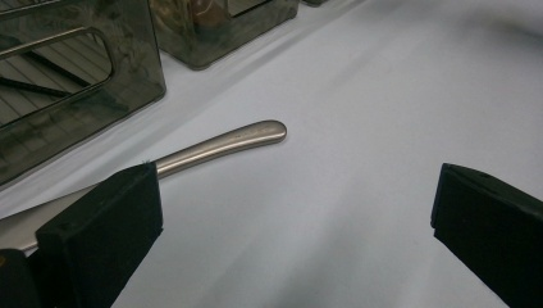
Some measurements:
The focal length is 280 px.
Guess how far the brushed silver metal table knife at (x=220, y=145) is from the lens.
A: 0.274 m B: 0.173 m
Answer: B: 0.173 m
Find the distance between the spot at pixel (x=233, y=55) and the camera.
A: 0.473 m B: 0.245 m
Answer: B: 0.245 m
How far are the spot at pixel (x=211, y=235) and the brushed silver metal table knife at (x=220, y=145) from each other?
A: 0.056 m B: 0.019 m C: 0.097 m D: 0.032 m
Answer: A: 0.056 m
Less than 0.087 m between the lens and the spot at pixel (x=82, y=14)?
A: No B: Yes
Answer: A: No
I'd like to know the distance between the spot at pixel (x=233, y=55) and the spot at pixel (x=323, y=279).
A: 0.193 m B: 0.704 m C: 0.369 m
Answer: A: 0.193 m
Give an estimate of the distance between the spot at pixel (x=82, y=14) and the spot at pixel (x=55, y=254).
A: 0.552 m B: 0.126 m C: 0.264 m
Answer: B: 0.126 m
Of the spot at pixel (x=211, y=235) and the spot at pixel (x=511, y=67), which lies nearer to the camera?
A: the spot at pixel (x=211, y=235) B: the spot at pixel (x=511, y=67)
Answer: A: the spot at pixel (x=211, y=235)
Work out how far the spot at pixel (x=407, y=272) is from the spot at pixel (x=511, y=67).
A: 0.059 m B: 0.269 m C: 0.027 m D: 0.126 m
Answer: B: 0.269 m
